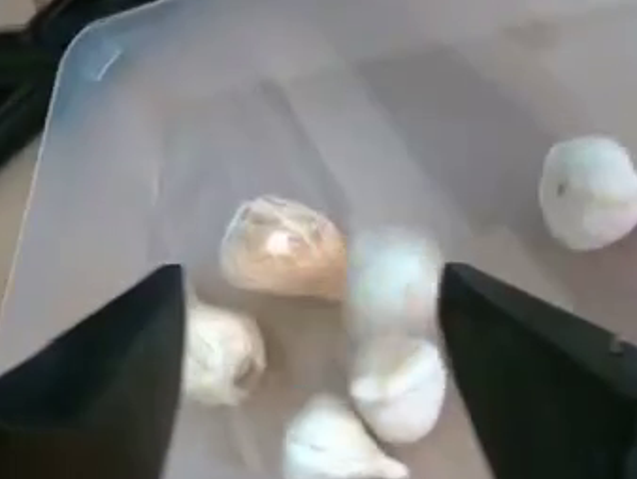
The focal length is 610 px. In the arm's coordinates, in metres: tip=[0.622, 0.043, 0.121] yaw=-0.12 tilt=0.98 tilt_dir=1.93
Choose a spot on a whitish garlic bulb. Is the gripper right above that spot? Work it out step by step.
Whitish garlic bulb: at (598, 197)
Going straight down, the gripper lands at: (508, 382)
Gap right in the picture ≈ 0.040 m
Gap up in the picture ≈ 0.046 m
Picture right, in the arm's axes = (cos(yaw), sin(yaw)) = (cos(-0.12), sin(-0.12)) = (0.993, -0.120)
Picture up, in the arm's axes = (-sin(yaw), cos(yaw)) = (0.120, 0.993)
Move = gap right * picture right + gap up * picture up = 0.040 * (0.993, -0.120) + 0.046 * (0.120, 0.993) = (0.045, 0.041) m
Target = tip + move = (0.622, 0.043) + (0.045, 0.041) = (0.667, 0.084) m
Distance to move = sqrt(0.045^2 + 0.041^2) = 0.061 m
Lined up (within 0.02 m)? 0.061 >= 0.02, so no
